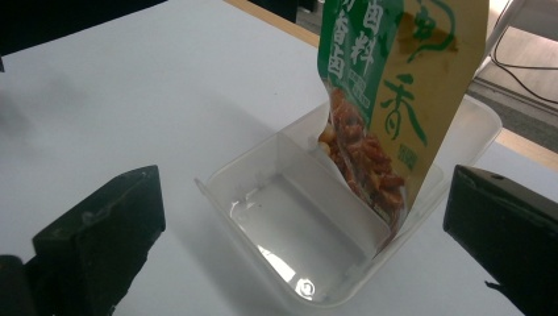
Estimate the distance between the camera and the pouch located at <387, 84>.
Options: 7.9 centimetres | 17.3 centimetres
17.3 centimetres
Determine whether the container located at <309, 231> is located at a distance greater than 56 centimetres from the camera.
Options: No | Yes
No
Roughly how far is the pouch located at <387, 84> from the container located at <309, 231> in the actual scene?
Options: 15.7 centimetres | 8.5 centimetres
15.7 centimetres
camera to the point at <469, 291> longer than camera to the point at <209, 128>?
Options: No | Yes
No
the point at <116, 173> vs the point at <229, 274>, which is further away
Options: the point at <116, 173> | the point at <229, 274>
the point at <116, 173>
How far back from the lens is the point at <341, 103>?
Options: 12.7 centimetres | 24.9 centimetres
24.9 centimetres
What's the camera depth reading for the point at <363, 300>?
Options: 14.5 centimetres | 23.9 centimetres
23.9 centimetres
What's the depth to the point at <162, 258>?
Options: 25.8 centimetres | 94.3 centimetres | 13.5 centimetres | 49.3 centimetres
25.8 centimetres
